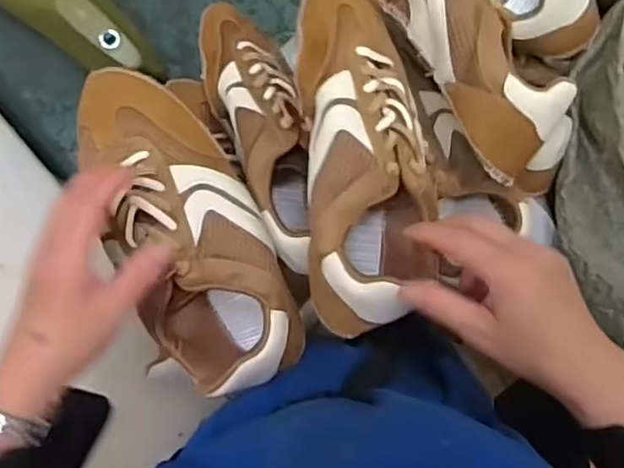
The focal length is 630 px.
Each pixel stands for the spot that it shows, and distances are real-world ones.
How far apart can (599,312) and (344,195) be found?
0.880ft

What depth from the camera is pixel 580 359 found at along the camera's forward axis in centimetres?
35.2

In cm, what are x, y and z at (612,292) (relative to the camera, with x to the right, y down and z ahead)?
(24.4, 4.8, 51.8)

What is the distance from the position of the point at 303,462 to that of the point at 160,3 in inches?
19.42

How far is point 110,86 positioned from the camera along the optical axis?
0.442 metres

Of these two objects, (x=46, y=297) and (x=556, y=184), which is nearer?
(x=46, y=297)

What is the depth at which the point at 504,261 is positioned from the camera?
0.355 m

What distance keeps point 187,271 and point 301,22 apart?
187mm

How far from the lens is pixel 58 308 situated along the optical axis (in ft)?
1.173

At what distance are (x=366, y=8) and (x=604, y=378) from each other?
0.279 m

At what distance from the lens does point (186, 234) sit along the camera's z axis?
0.424m

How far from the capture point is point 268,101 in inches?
18.44

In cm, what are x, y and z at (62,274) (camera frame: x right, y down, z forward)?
(-14.4, 2.3, 36.5)

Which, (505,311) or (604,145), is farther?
(604,145)

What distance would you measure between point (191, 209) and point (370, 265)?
5.32 inches

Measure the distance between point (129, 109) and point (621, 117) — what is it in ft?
1.171

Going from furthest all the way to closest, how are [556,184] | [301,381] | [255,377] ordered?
[556,184] > [301,381] > [255,377]

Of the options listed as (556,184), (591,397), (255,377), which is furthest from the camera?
(556,184)

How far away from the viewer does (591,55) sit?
506 millimetres

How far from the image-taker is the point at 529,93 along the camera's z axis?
40.9 cm

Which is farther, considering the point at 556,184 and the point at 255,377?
the point at 556,184

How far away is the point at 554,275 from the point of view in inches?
13.87

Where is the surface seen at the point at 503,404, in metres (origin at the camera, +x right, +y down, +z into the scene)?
(0.129, 0.114, 0.430)
